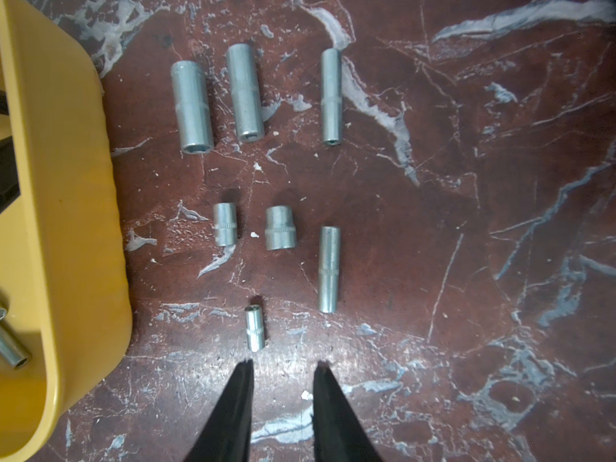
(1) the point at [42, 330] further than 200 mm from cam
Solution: No.
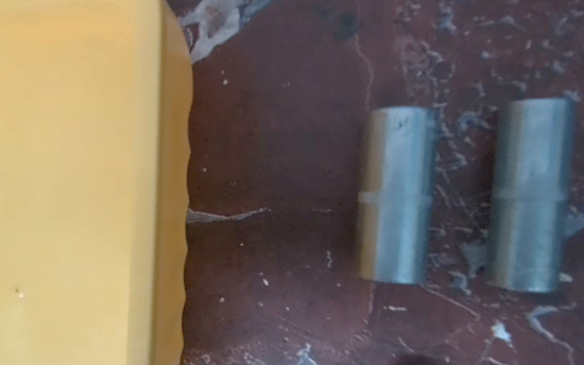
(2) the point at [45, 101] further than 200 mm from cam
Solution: No.
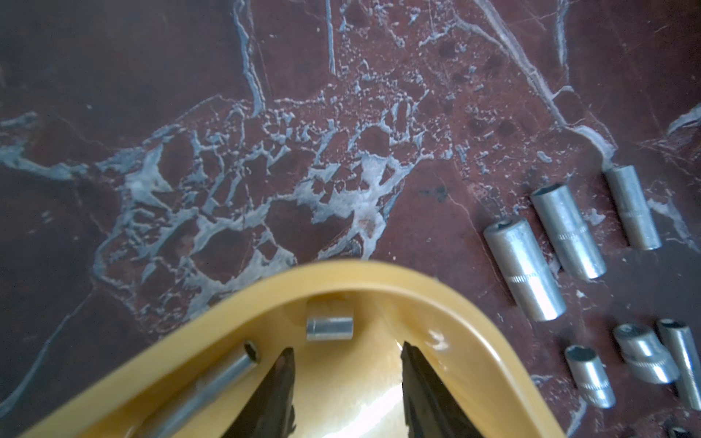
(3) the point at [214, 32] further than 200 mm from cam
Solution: No.
